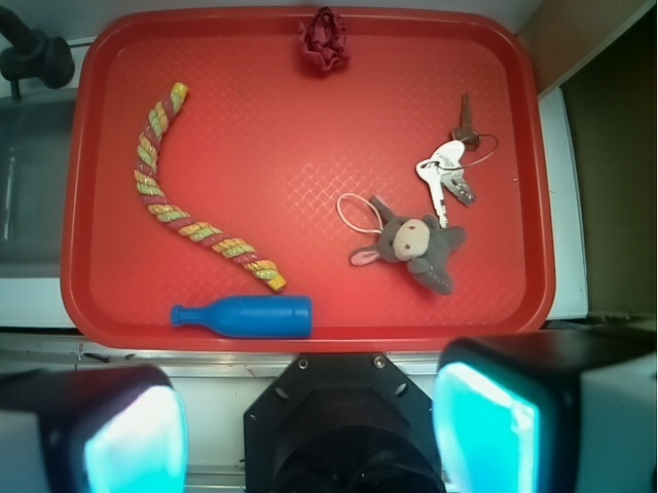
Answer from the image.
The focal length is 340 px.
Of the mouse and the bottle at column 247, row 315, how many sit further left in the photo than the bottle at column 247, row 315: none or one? none
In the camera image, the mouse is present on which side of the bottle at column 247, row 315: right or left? right
